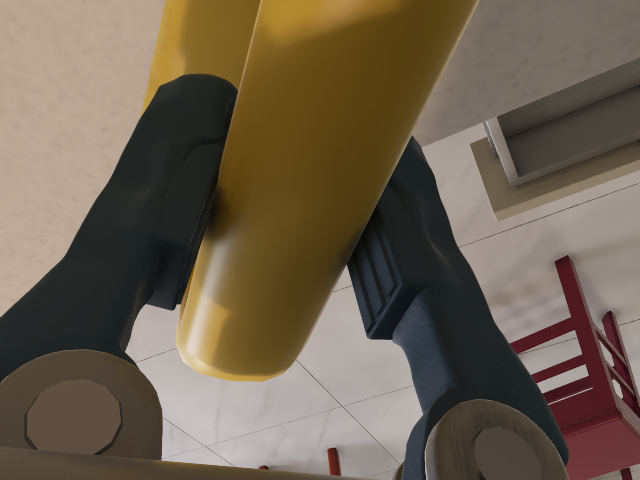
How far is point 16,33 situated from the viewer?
0.739ft

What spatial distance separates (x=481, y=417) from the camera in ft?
0.256

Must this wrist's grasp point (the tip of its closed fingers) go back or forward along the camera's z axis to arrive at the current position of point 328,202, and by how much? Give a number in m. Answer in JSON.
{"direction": "back", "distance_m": 0.029}

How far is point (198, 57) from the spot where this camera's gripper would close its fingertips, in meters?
0.027

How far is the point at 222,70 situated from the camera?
5.06 inches

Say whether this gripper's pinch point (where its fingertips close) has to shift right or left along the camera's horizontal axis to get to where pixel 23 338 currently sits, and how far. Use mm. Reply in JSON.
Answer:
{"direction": "left", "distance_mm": 27}

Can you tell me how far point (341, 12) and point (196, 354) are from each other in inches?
3.05

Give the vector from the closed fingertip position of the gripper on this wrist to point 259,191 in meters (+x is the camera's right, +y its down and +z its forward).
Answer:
(-0.002, 0.012, -0.030)

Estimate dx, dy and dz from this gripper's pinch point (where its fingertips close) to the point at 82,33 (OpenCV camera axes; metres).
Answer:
(-0.081, -0.058, 0.105)

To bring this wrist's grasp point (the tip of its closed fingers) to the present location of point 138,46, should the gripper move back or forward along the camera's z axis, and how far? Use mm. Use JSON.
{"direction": "forward", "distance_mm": 109}

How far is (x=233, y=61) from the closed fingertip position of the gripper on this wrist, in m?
0.022

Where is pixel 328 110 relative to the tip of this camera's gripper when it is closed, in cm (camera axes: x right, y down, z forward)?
(0.8, 0.2, -4.1)

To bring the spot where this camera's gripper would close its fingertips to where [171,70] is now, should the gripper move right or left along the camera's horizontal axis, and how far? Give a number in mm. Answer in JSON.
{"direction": "left", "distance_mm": 24}

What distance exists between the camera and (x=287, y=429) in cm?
233.4

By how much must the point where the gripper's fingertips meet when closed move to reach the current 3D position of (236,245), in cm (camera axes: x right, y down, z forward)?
(-0.7, 2.0, -2.1)

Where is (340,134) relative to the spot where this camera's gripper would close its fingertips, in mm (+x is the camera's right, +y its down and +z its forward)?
(10, 4, -38)

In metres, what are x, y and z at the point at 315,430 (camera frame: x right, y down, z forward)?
(-0.017, 0.733, 2.349)

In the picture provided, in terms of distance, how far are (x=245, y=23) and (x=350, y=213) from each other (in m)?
0.051

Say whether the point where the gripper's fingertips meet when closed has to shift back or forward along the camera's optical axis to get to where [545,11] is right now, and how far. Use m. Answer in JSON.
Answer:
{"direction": "forward", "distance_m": 0.106}

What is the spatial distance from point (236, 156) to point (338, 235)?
0.021 m
